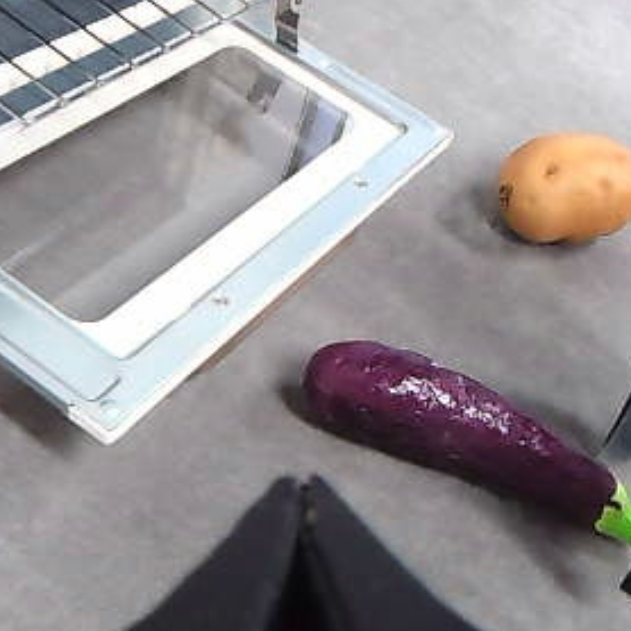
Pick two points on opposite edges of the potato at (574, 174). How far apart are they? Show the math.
Real size ≈ 6.0 cm
Edges: (574, 135), (574, 241)
Size in pixels = 241 - 135 = 106 px
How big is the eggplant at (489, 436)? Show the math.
Real size ≈ 14.9 cm
Edges: (307, 367), (623, 487)
Size in pixels = sqrt((623 - 307)^2 + (487 - 367)^2) = 338 px
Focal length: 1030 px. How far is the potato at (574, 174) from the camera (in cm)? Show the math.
Depth = focal length * real size / size in pixels = 1030 * 6.0 / 106 = 58.3 cm
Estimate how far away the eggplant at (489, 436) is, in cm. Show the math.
Depth = focal length * real size / size in pixels = 1030 * 14.9 / 338 = 45.4 cm
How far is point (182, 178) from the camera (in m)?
0.54
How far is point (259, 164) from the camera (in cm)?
56.9
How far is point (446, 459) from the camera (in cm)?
45.4
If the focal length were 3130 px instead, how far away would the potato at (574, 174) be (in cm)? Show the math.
Depth = focal length * real size / size in pixels = 3130 * 6.0 / 106 = 177.2 cm
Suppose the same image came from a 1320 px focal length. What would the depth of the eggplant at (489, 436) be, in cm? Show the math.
Depth = focal length * real size / size in pixels = 1320 * 14.9 / 338 = 58.2 cm
